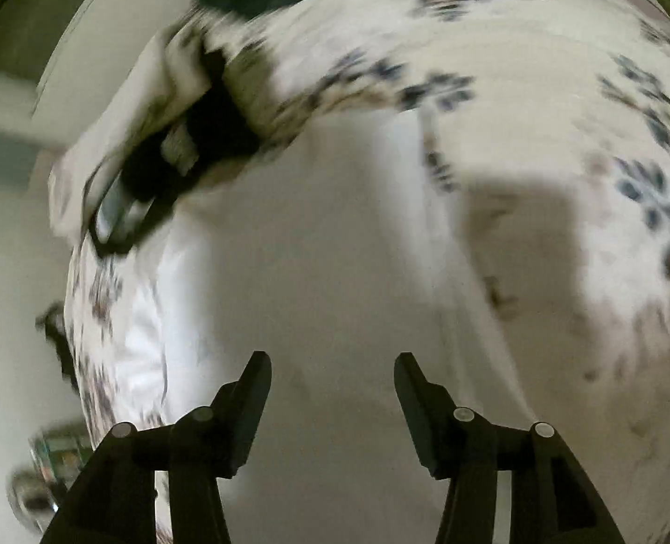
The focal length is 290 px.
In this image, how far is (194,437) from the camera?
5.6 cm

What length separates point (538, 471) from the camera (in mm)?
43

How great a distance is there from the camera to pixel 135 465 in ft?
0.148

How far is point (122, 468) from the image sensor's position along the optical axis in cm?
4.1

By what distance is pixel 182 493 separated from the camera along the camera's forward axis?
3.9 centimetres
